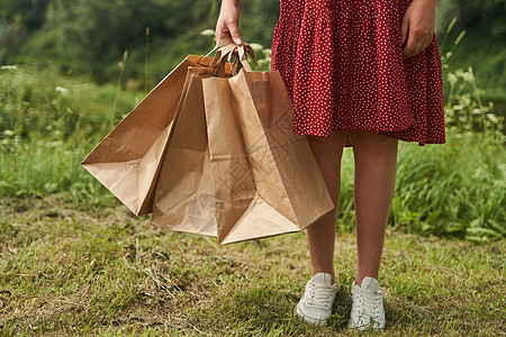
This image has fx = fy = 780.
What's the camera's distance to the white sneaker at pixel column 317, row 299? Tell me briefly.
The depth is 200cm.
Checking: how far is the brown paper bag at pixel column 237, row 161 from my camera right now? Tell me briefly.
Around 179cm.
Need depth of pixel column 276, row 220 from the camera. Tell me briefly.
Roughly 175cm from the viewpoint.
